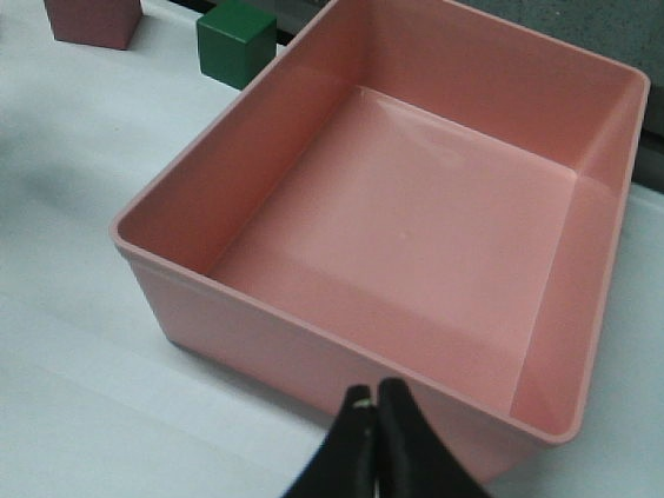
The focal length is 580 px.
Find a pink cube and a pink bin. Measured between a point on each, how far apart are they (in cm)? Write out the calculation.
Pink cube: at (100, 22), depth ≈ 49.3 cm
Pink bin: at (402, 205), depth ≈ 45.6 cm
Offset across the image ≈ 29.7 cm
Depth offset = 49.3 - 45.6 = 3.7 cm
Distance = sqrt(offset across the image^2 + depth offset^2) = sqrt(29.7^2 + 3.7^2) = 29.9 cm
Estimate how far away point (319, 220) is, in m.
0.431
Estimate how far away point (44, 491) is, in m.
0.297
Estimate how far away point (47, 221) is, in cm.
39.6
